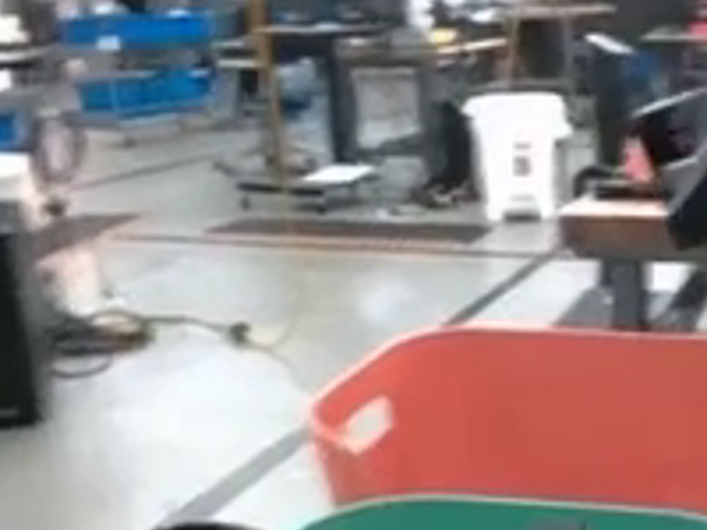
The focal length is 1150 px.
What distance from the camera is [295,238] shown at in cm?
535.9

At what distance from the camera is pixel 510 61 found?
551.8 cm

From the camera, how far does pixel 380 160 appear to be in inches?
232.96

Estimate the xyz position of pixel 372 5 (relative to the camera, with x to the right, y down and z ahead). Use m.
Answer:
(0.124, -1.236, 5.716)

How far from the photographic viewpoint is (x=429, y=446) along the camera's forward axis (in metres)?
0.68

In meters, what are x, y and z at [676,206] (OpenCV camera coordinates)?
(0.104, -0.019, 0.360)

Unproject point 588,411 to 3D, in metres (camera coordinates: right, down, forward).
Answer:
(0.139, 0.087, 0.666)

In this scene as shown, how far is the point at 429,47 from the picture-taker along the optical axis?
5.67 m

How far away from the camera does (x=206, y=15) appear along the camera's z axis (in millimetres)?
5943

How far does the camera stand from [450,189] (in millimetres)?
5740

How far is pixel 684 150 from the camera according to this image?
0.42 metres

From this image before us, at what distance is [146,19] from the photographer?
19.403ft
